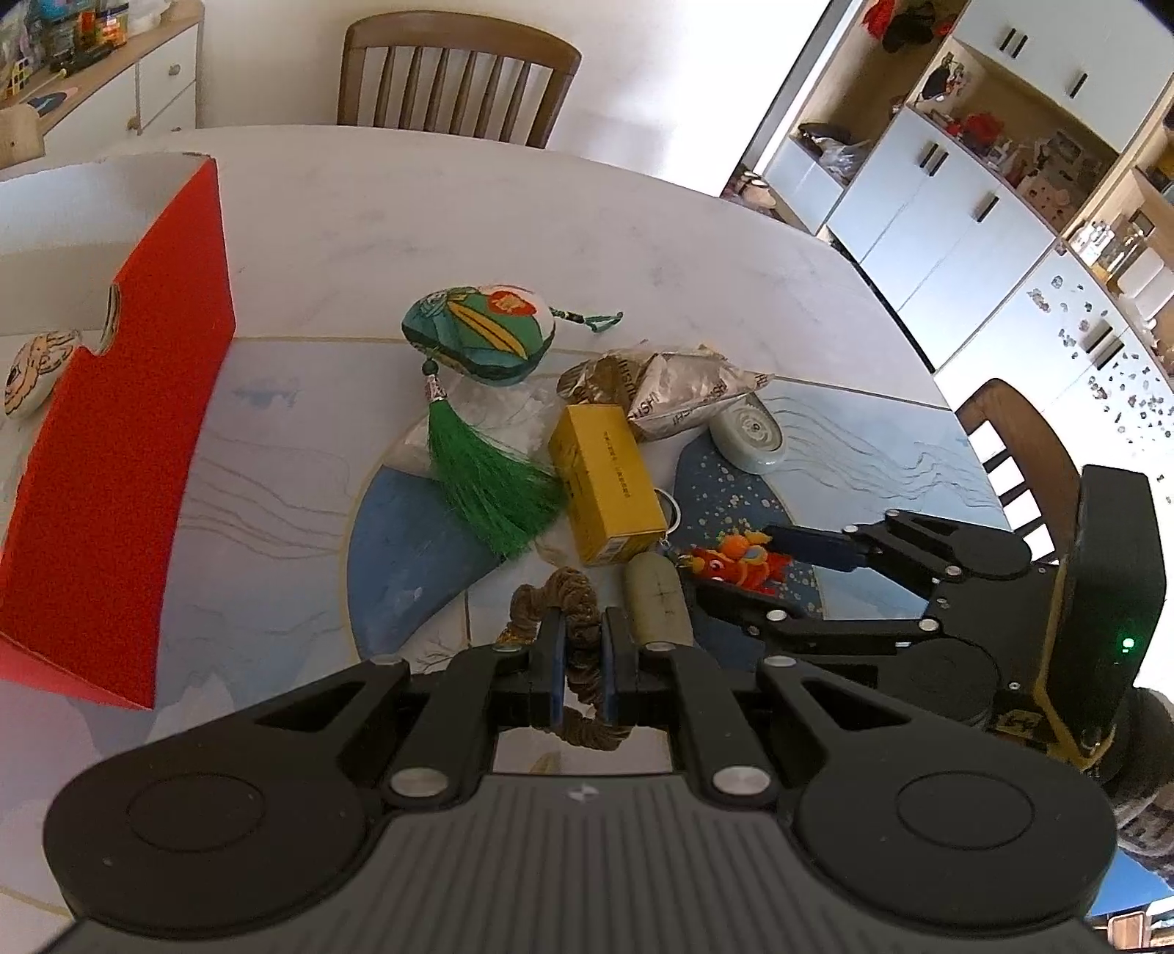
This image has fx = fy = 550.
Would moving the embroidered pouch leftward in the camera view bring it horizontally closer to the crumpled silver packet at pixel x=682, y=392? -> no
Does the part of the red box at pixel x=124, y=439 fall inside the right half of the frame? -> no
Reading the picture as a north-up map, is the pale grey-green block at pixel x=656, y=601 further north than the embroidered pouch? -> no
